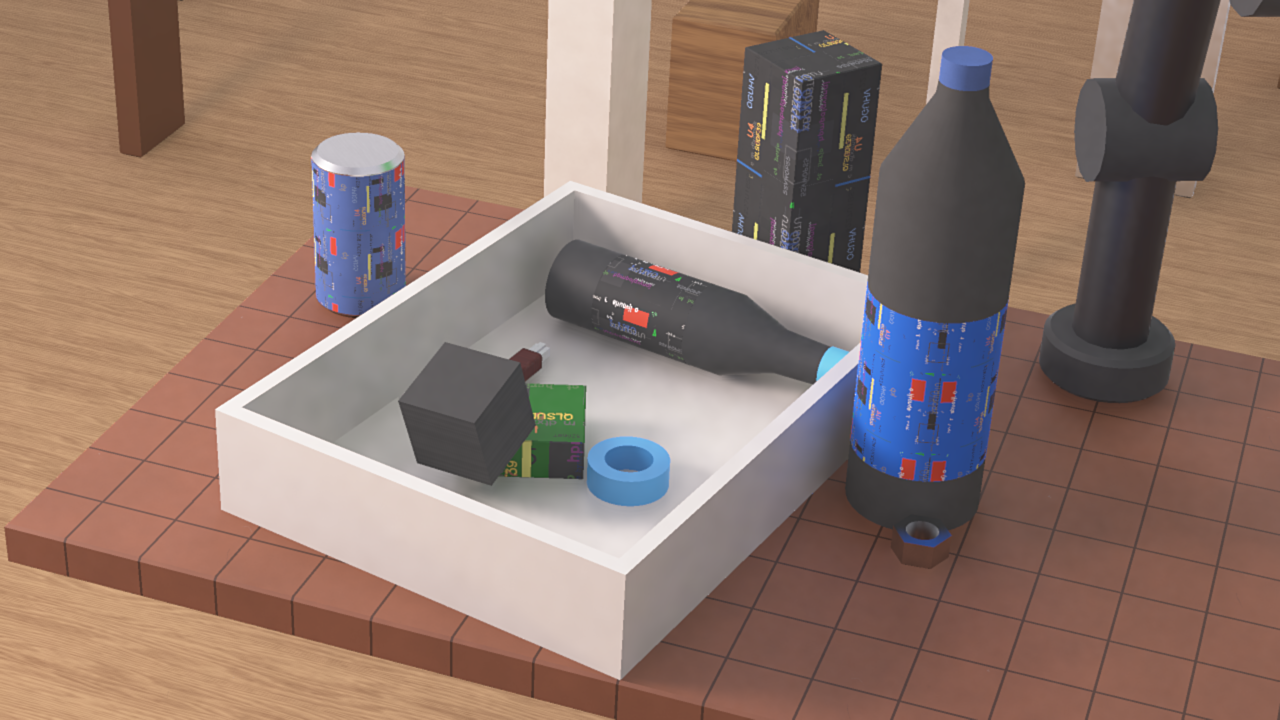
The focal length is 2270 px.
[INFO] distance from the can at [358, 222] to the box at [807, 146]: 0.3 m
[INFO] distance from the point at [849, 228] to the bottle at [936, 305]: 0.3 m
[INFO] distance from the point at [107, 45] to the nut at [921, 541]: 2.9 m
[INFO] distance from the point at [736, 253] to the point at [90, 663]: 1.2 m
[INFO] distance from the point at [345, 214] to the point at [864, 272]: 1.9 m
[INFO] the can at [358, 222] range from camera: 1.6 m
